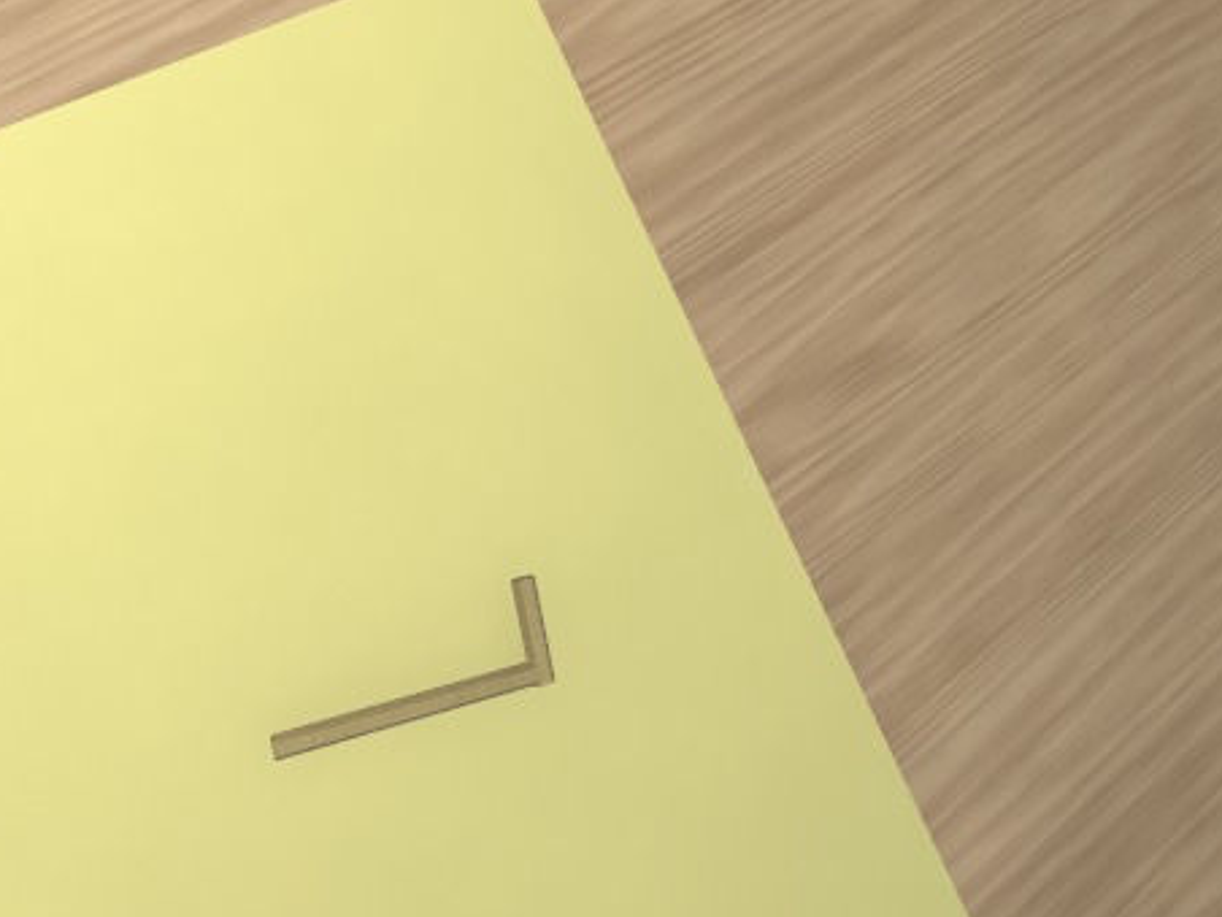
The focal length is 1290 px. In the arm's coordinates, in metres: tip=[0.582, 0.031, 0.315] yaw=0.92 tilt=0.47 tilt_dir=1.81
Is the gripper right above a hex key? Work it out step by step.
Hex key: at (436, 696)
Where the gripper would land: (284, 490)
Error right in the image ≈ 0.043 m
Error up in the image ≈ -0.058 m
Image right, in the arm's axes = (cos(yaw), sin(yaw)) = (cos(0.92), sin(0.92)) = (0.606, 0.796)
Image up, in the arm's axes = (-sin(yaw), cos(yaw)) = (-0.796, 0.606)
Move = error right × image right + error up × image up = 0.043 × (0.606, 0.796) + (-0.058) × (-0.796, 0.606) = (0.072, -0.001) m
Target = tip + move = (0.582, 0.031) + (0.072, -0.001) = (0.654, 0.030) m
Length of the move = √(0.072² + (-0.001)²) = 0.072 m
Lined up (within 0.02 m)? 0.072 ≥ 0.02, so no
